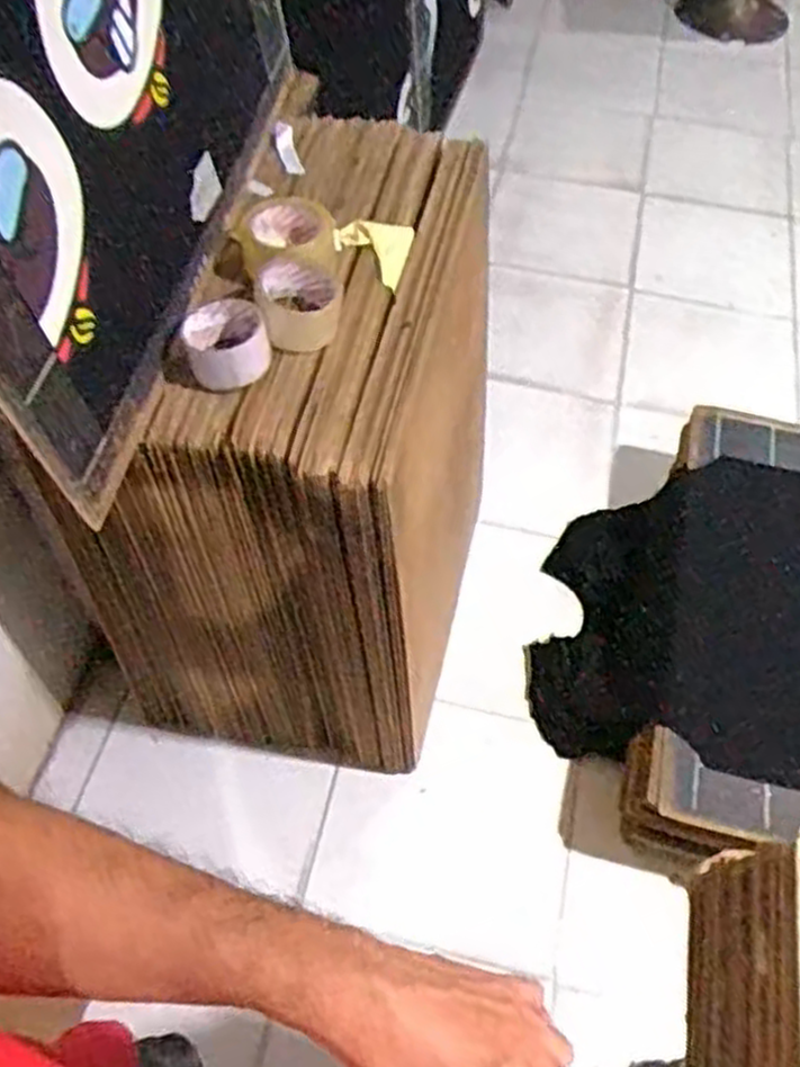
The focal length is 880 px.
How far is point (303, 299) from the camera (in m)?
0.901
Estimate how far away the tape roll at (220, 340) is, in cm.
90.2
